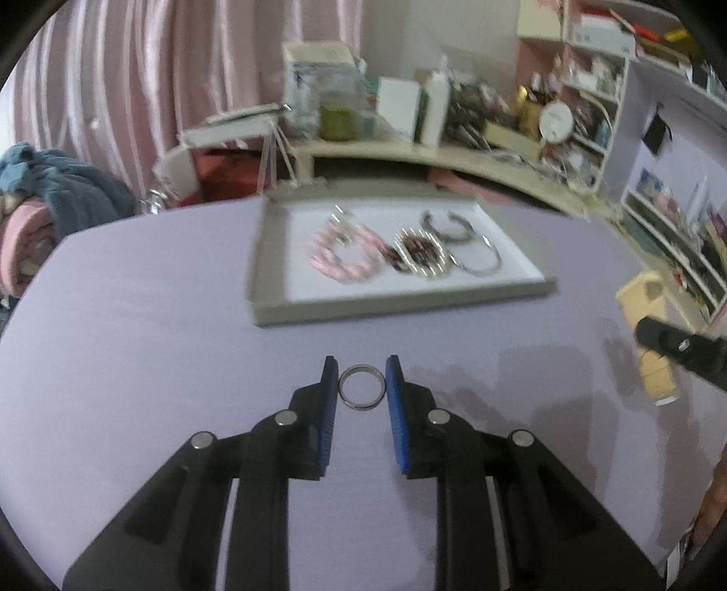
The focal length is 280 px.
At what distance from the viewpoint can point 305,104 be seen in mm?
544

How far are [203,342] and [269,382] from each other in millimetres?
67

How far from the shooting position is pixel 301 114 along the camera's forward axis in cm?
56.7

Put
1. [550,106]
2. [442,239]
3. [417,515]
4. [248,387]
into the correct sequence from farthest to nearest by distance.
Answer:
[550,106], [442,239], [248,387], [417,515]

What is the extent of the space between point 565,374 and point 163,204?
913 mm

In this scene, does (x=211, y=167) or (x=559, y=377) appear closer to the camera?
(x=559, y=377)

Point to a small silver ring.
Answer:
[362, 389]

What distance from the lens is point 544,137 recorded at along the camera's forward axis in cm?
73.7

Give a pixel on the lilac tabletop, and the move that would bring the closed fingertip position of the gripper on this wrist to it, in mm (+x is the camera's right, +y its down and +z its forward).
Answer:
(136, 346), offset (-192, 7, 47)

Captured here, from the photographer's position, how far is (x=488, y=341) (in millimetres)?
213

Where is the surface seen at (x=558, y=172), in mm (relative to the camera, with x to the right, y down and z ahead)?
(663, -419, 705)

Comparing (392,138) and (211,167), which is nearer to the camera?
(211,167)

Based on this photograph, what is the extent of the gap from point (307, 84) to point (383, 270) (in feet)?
1.83

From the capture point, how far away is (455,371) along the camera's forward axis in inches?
7.54

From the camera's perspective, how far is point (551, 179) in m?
0.70

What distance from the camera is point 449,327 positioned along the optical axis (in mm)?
221

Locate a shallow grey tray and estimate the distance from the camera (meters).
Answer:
[386, 309], 0.218 meters

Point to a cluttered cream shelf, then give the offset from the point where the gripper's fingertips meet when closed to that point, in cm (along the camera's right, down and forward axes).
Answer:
[455, 159], offset (24.7, -40.0, 52.2)

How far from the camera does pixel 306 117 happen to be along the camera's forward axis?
1.883 feet

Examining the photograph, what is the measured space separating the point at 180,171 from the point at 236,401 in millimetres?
551

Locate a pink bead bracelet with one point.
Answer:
[346,259]

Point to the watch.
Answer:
[648,300]

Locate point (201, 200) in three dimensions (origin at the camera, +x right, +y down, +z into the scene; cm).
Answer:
(-39.6, -23.8, 57.8)
